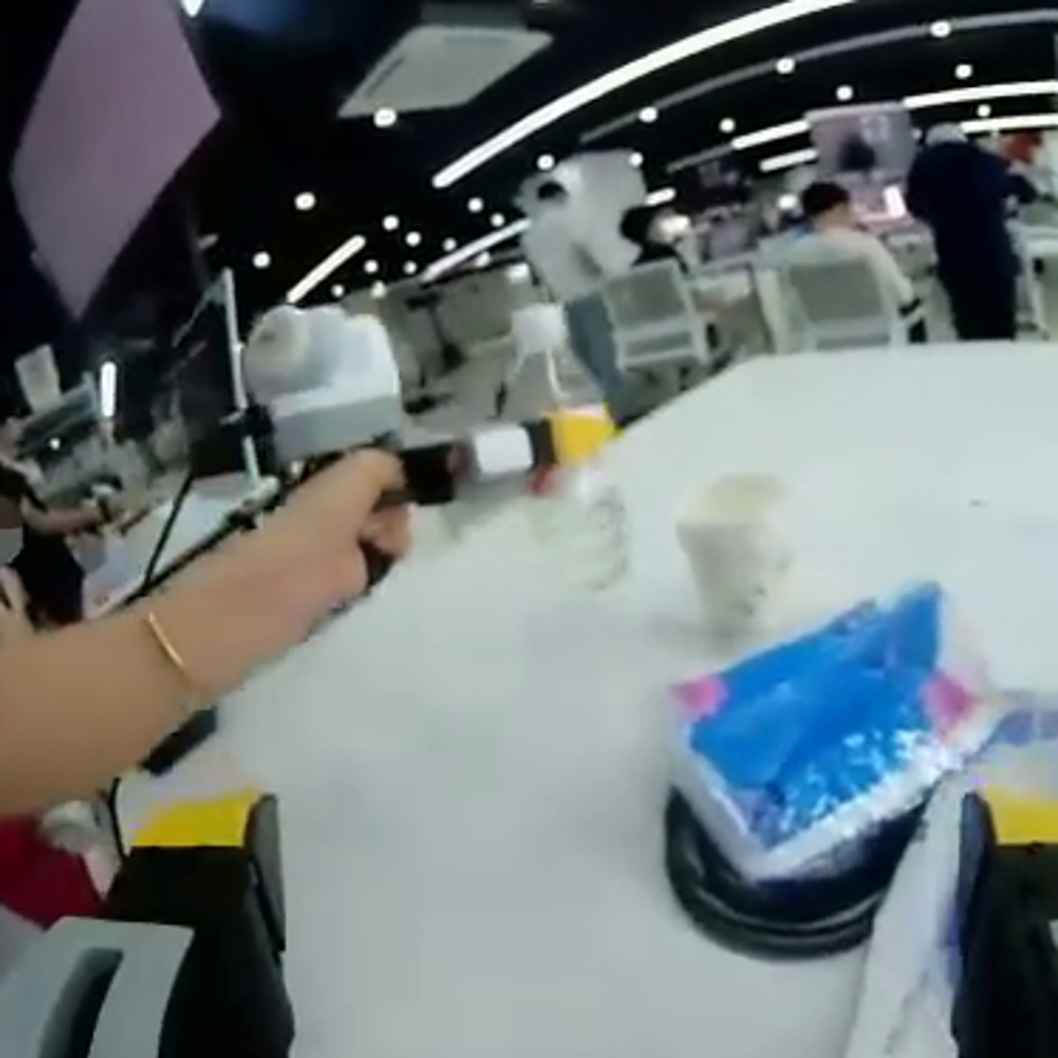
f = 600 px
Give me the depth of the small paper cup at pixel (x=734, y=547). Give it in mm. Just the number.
324

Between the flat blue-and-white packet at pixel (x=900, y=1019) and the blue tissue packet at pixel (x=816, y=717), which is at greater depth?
blue tissue packet

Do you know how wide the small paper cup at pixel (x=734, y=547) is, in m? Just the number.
0.057

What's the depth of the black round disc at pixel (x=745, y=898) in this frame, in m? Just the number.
0.187

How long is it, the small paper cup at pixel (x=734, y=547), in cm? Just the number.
9.7

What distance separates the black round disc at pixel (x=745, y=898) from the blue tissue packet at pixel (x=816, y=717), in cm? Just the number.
7.4

